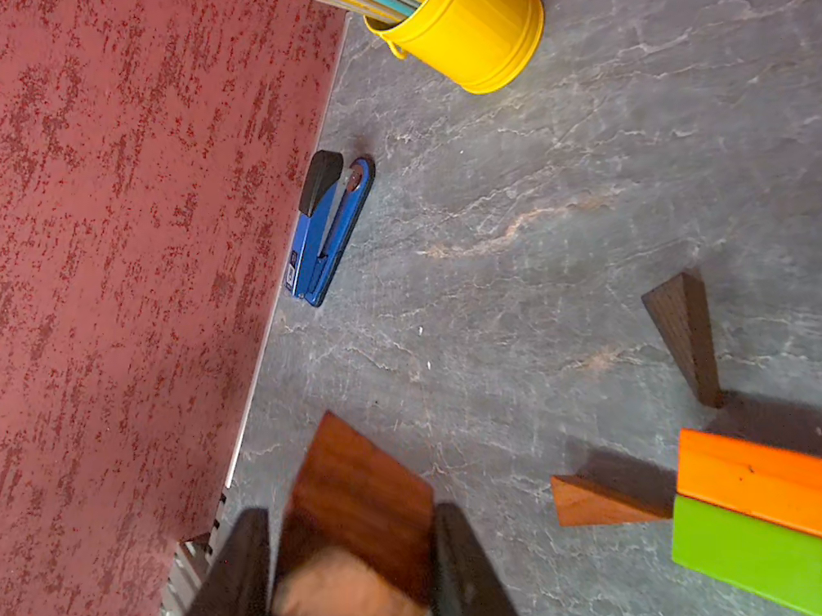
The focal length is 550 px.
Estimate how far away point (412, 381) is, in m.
0.467
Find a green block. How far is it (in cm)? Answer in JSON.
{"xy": [793, 569], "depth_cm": 23.4}
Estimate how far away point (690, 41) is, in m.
0.354
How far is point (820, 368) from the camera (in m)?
0.266
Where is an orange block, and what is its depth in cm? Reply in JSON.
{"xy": [783, 487], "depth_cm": 24.3}
